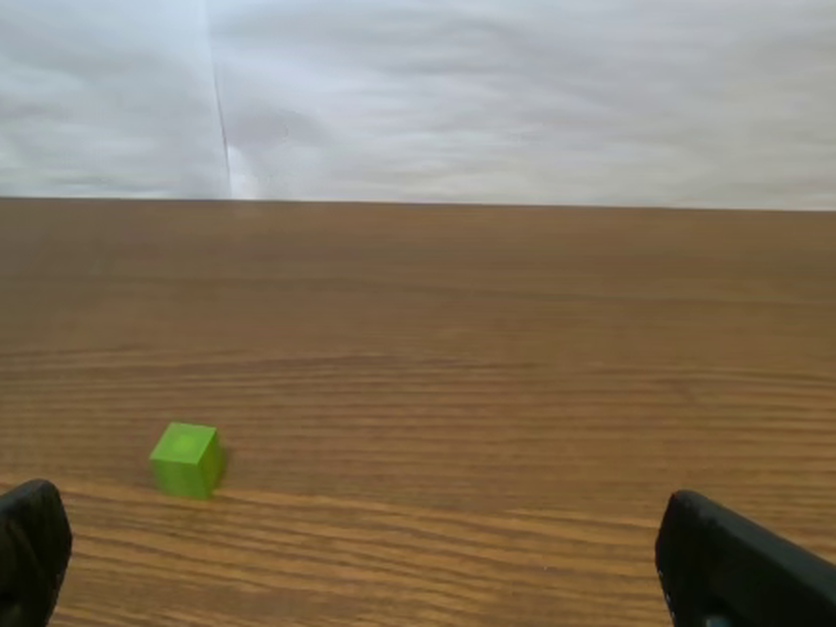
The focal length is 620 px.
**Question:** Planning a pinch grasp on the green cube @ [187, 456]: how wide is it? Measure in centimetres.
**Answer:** about 3.9 cm

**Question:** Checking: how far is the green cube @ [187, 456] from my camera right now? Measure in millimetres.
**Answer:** about 314 mm

